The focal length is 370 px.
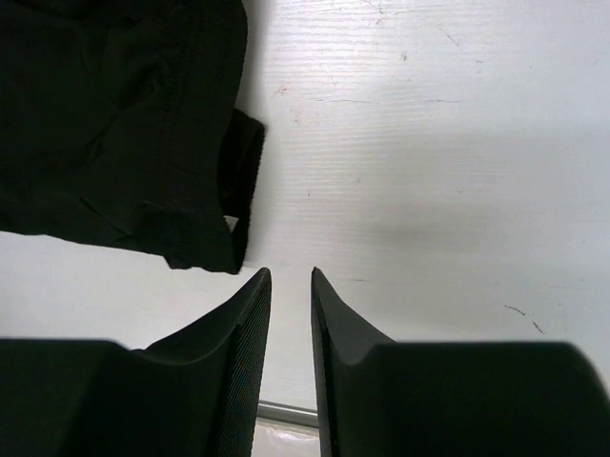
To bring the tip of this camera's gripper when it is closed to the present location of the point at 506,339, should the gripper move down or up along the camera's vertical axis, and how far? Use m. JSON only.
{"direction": "down", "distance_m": 0.063}

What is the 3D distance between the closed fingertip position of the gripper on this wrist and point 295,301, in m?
0.171

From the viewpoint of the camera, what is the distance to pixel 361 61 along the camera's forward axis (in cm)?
22.3

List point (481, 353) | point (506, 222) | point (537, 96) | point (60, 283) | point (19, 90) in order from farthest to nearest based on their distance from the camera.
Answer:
point (60, 283) → point (19, 90) → point (506, 222) → point (537, 96) → point (481, 353)

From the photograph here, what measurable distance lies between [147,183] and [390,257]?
0.601ft

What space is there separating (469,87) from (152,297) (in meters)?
0.316

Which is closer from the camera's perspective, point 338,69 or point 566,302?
point 338,69

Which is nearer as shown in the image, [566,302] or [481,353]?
[481,353]

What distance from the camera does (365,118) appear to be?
23.6cm

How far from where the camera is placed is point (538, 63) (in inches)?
7.92

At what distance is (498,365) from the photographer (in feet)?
0.106

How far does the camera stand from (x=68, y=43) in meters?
0.252

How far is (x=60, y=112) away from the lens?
27.6 centimetres

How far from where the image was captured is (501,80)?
20.9 cm

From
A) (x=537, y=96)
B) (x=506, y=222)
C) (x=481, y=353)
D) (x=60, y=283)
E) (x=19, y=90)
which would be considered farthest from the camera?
(x=60, y=283)

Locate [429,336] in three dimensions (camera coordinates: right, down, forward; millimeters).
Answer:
(99, 82, 297)

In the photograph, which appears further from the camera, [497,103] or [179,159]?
[179,159]

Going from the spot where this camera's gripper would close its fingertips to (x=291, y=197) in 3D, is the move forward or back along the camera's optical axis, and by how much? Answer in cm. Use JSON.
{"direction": "forward", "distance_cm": 12.4}

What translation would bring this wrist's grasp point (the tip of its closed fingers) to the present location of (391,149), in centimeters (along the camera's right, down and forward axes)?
(6.2, -7.1, 9.1)

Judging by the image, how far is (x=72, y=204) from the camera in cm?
29.2

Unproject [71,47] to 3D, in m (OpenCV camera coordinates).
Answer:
(-0.161, -0.128, 0.253)

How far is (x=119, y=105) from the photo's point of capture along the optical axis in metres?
0.260

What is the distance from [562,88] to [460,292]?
0.145 metres

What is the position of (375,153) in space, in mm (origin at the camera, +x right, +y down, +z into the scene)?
(46, -53, 244)

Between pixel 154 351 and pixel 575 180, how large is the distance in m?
0.250

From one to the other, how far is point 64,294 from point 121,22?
0.941 ft

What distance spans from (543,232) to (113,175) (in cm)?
29.9
